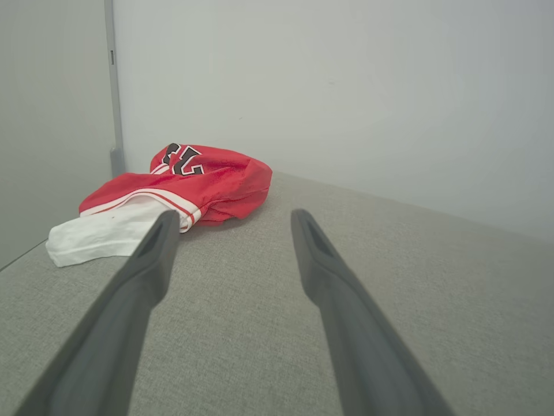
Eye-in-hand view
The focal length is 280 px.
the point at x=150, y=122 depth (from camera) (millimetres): 805
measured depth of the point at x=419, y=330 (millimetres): 265
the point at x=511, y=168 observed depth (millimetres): 635
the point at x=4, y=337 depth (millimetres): 206
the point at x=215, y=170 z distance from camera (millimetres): 361
